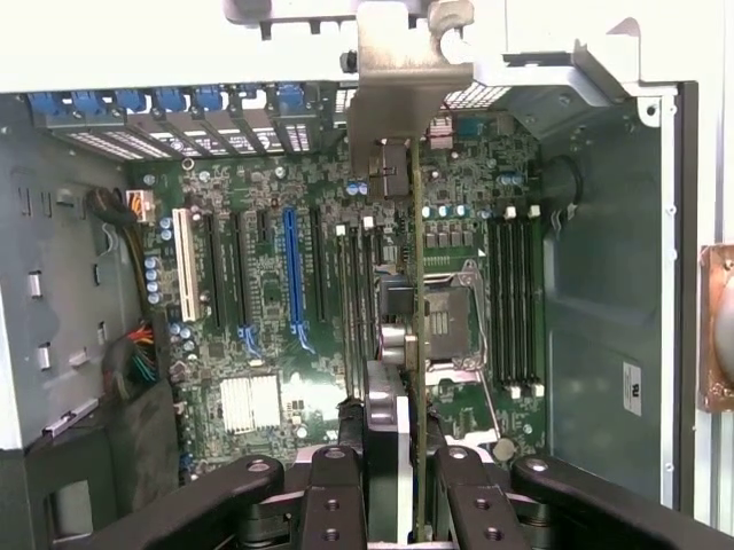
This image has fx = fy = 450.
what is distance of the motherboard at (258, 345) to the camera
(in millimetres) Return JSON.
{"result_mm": 362}

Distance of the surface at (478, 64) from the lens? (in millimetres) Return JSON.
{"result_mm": 224}

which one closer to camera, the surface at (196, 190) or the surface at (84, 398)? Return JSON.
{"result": "surface at (84, 398)"}

